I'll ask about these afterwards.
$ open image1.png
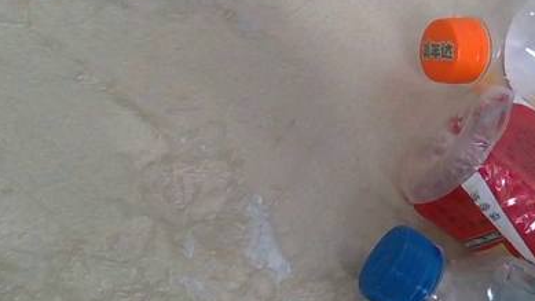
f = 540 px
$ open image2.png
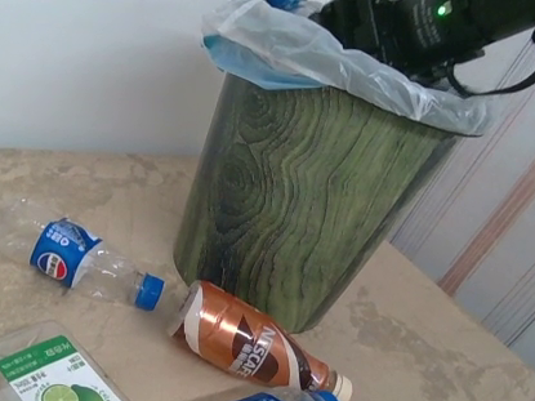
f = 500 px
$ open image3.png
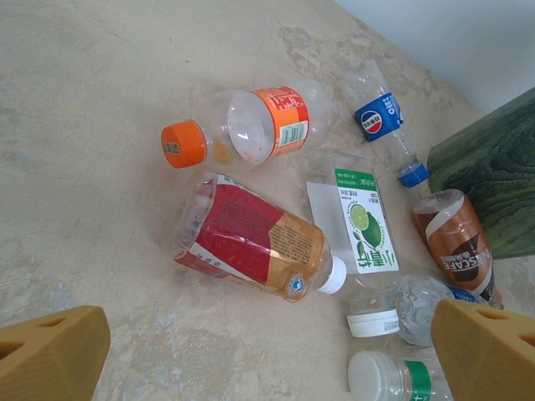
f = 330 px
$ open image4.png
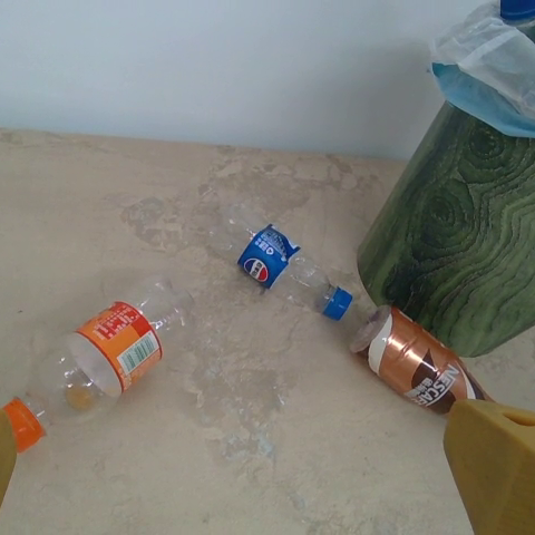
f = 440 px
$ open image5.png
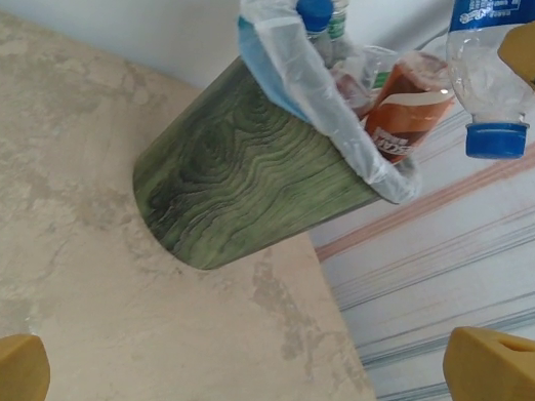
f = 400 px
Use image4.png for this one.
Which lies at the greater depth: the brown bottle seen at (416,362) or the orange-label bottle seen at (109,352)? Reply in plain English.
The brown bottle, it's more distant.

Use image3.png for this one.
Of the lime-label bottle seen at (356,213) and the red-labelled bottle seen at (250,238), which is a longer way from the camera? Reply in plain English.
The lime-label bottle, I'd say.

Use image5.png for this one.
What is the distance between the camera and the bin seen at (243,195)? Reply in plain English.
39.3 cm from the camera.

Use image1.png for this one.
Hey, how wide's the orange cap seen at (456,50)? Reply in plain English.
Probably around 3.3 cm.

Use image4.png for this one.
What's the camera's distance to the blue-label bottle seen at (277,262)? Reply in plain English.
Approximately 41.1 cm.

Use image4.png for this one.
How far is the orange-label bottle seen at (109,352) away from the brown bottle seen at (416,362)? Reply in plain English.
I get 24.9 cm.

